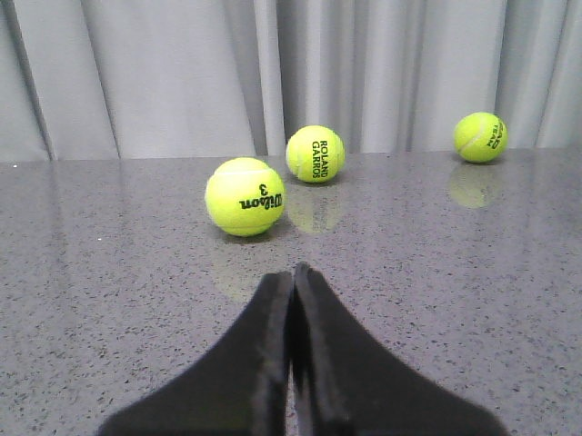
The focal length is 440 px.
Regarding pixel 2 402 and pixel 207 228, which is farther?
pixel 207 228

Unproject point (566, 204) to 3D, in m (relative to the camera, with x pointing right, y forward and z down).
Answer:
(0.276, 0.451, 0.007)

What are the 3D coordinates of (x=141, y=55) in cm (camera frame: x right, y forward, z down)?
(-20.5, 61.1, -19.3)

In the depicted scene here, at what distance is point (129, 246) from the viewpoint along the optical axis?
37.9 centimetres

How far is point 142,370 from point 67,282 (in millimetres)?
124

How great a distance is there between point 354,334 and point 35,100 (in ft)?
2.210

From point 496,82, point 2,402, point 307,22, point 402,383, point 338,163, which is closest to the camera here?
point 402,383

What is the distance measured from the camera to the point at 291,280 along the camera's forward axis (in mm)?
117

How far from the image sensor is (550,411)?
20.7 centimetres

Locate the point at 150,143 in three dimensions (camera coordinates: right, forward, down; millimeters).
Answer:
(-206, 653, -79)

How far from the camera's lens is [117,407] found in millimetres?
216

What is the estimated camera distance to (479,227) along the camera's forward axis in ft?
1.321

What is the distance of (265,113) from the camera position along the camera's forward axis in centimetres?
65.0

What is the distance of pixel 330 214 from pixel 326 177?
0.291ft

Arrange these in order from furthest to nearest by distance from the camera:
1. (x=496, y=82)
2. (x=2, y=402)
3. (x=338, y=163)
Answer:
(x=496, y=82), (x=338, y=163), (x=2, y=402)

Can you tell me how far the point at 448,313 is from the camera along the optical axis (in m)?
0.281

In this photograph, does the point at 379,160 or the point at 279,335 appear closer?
the point at 279,335

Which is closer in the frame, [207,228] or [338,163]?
[207,228]

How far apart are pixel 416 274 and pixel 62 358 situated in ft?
0.765

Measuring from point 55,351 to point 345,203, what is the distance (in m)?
0.295

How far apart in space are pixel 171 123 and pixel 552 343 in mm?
539

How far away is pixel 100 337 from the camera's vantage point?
26.6cm

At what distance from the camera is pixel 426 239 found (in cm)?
38.1
